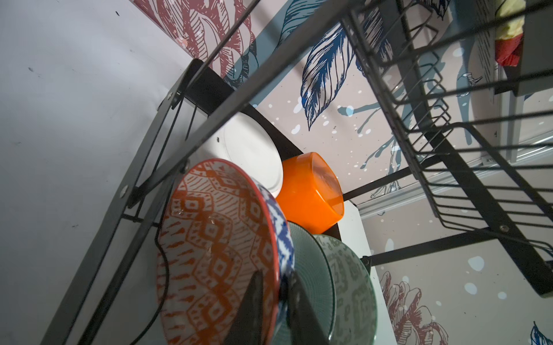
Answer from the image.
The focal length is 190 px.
From the fingertips, the distance to the orange plastic bowl near <310, 199> comes to 5.7 in.
